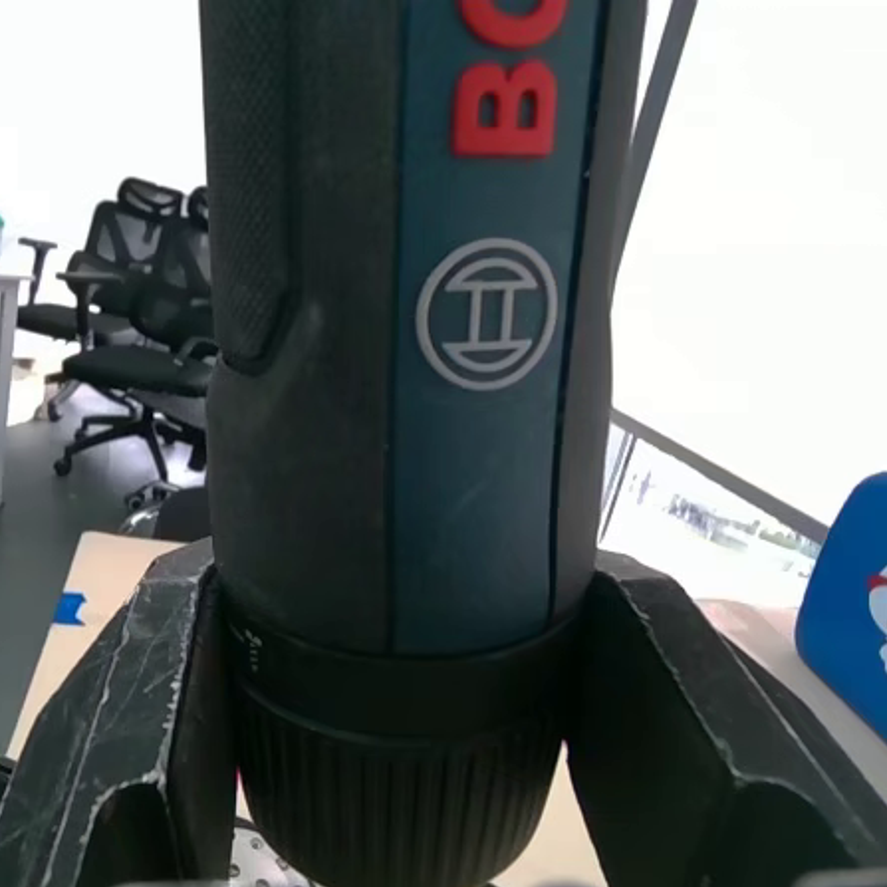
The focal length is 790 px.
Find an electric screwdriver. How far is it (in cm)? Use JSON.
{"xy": [417, 157], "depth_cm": 5.7}
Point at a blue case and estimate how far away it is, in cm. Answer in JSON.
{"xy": [880, 630], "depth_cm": 61.2}
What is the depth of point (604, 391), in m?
0.069
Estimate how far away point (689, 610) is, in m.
0.072
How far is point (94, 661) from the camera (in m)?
0.068
